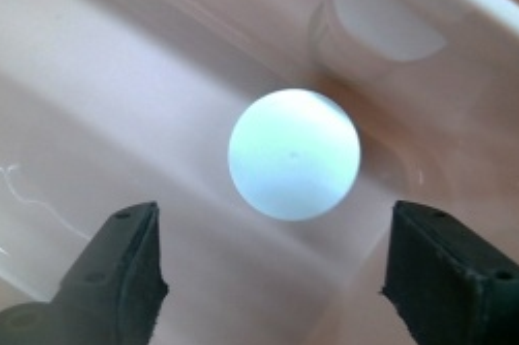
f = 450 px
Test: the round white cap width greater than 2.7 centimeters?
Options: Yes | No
Yes
